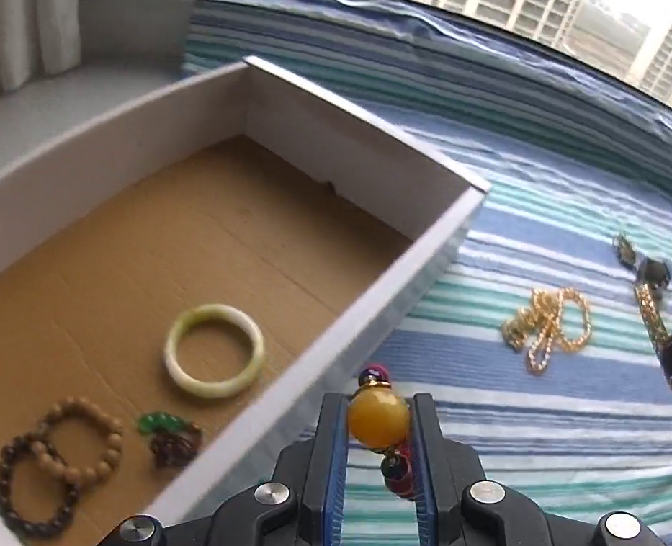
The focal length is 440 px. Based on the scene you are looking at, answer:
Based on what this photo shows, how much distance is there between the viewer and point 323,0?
616 millimetres

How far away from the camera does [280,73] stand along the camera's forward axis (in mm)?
455

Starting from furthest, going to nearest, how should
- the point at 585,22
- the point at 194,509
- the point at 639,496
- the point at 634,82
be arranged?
the point at 634,82
the point at 585,22
the point at 639,496
the point at 194,509

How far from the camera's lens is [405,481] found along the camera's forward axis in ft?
0.40

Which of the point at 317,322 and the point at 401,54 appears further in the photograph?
the point at 401,54

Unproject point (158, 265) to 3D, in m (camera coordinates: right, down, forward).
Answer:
(-0.162, -0.008, 0.385)

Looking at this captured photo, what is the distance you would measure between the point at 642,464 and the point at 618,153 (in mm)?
591

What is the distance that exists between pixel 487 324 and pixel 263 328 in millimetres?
213

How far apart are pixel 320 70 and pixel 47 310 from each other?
1.692 feet

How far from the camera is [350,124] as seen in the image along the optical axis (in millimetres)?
431

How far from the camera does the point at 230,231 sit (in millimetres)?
426

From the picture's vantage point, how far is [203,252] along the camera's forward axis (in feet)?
1.32

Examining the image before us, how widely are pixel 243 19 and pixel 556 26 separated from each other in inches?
23.48

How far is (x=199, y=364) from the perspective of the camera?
32.9cm

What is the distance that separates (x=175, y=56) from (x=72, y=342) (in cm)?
54.2

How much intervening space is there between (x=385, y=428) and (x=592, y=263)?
1.701 feet

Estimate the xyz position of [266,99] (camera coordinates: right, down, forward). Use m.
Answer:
(-0.083, -0.199, 0.483)

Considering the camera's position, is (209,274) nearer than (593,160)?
Yes

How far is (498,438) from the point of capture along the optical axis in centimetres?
33.5

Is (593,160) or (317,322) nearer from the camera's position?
(317,322)

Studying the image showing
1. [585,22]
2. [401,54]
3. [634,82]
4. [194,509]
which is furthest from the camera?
[634,82]

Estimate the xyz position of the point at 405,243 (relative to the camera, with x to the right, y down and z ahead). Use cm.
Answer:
(7.3, -3.1, 46.1)

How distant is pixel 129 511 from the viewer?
0.25 m
